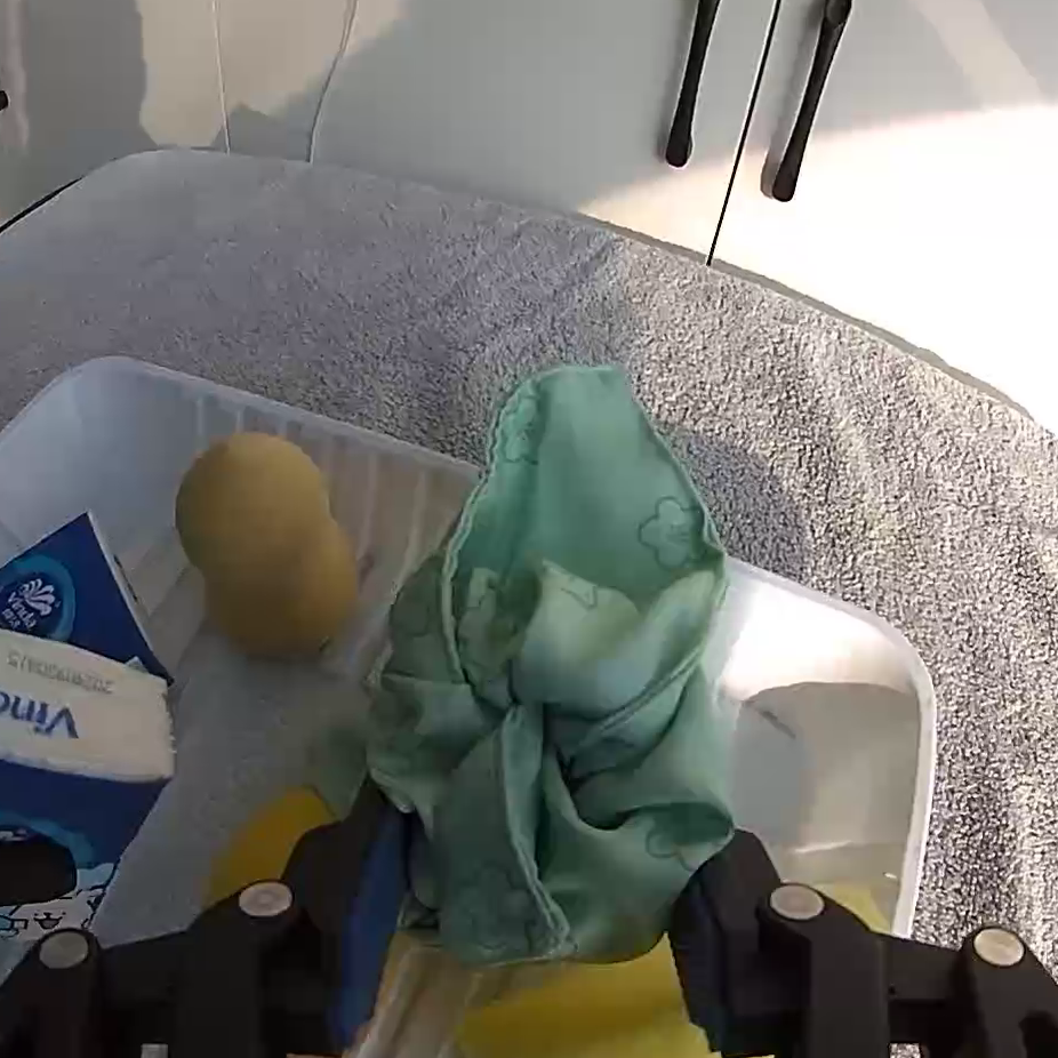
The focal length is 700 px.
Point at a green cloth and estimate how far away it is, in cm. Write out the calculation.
Pixel: (546, 730)
Endpoints: (382, 670), (700, 661)
Span in pixels = √((700 - 382)² + (670 - 661)²) = 318 px
Real span ≈ 4.9 cm
Depth = focal length × real span / span in pixels = 700 × 4.9 / 318 = 10.8 cm
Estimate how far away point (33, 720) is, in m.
0.085
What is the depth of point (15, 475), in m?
0.172
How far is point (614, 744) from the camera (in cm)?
9.7
